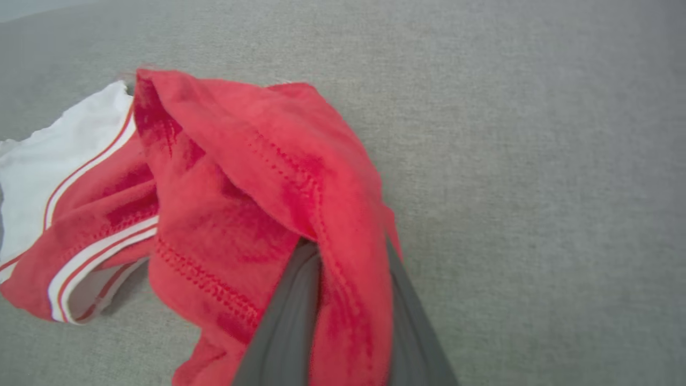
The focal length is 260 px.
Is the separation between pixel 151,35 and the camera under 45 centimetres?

Yes.

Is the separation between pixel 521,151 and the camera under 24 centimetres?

Yes.

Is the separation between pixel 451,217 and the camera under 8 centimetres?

No.

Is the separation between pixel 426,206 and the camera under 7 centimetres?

No.

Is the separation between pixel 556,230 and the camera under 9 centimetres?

No.

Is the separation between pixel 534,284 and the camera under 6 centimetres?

No.

